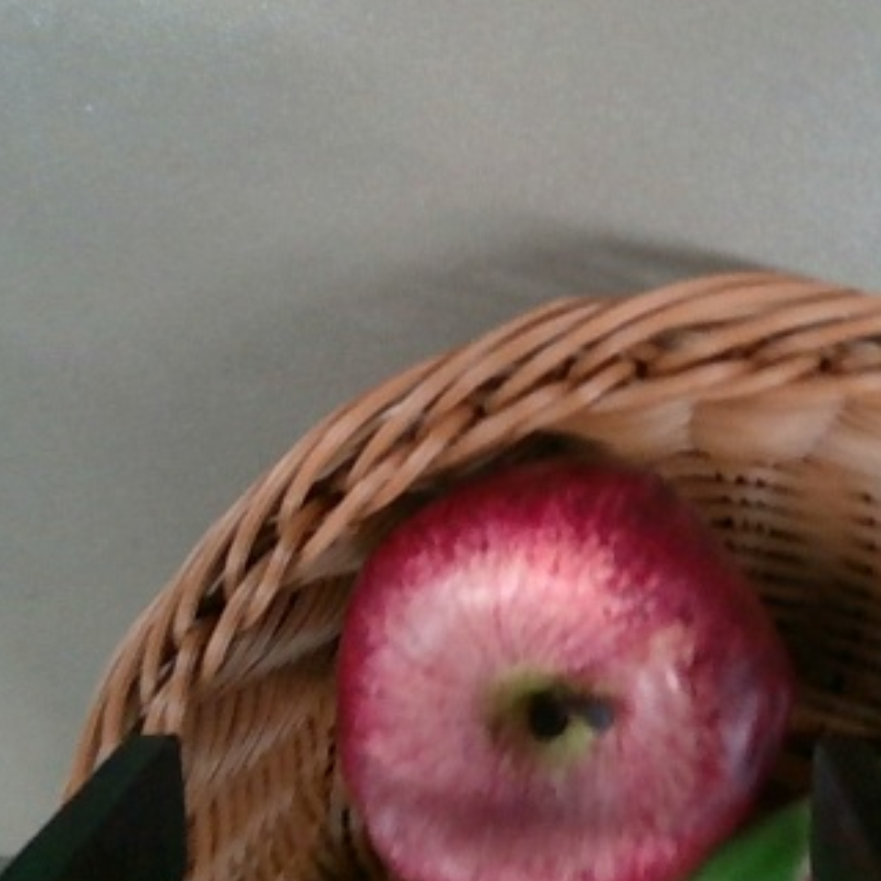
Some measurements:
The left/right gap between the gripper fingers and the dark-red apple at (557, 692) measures 0.4 inches right.
